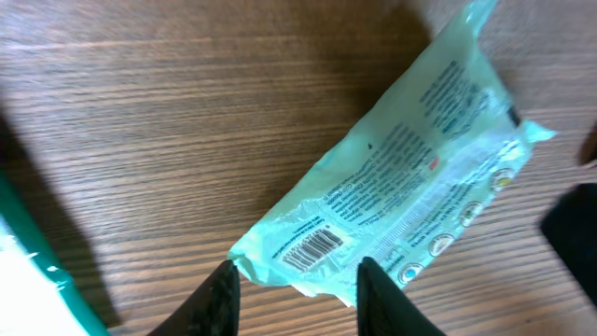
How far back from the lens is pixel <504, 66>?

5.3 inches

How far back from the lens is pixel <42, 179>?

4.1 inches

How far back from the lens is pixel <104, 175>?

4.3 inches

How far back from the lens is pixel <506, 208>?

6.9 inches

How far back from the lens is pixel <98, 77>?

3.8 inches

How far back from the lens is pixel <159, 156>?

4.4 inches

